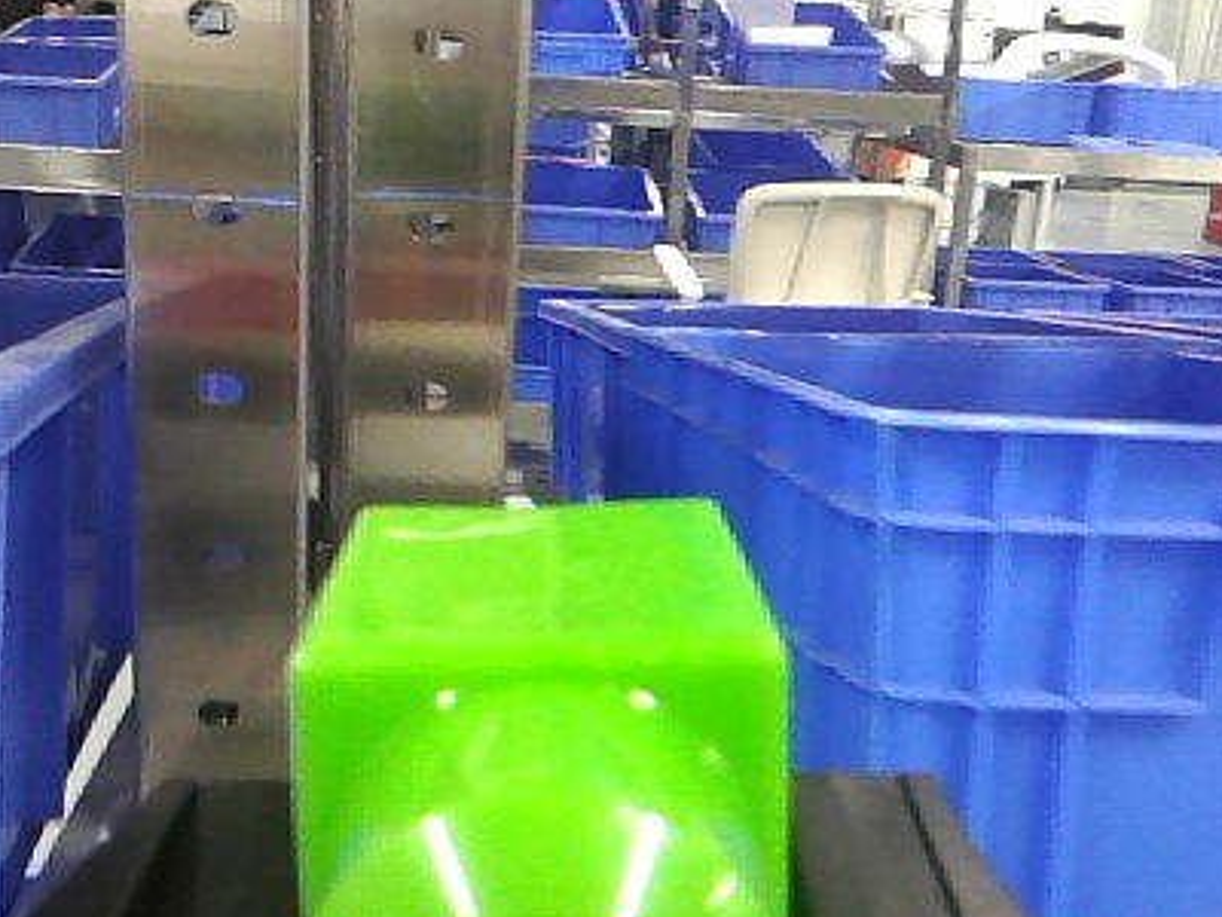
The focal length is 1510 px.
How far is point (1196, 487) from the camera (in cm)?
41.4
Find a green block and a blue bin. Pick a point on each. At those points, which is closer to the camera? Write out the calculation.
Green block: pixel (533, 667), depth ≈ 9.0 cm
Blue bin: pixel (1049, 603), depth ≈ 41.7 cm
Compare the depths: 9.0 < 41.7
Closer to the camera: green block
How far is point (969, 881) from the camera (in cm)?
9.6
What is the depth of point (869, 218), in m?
2.846
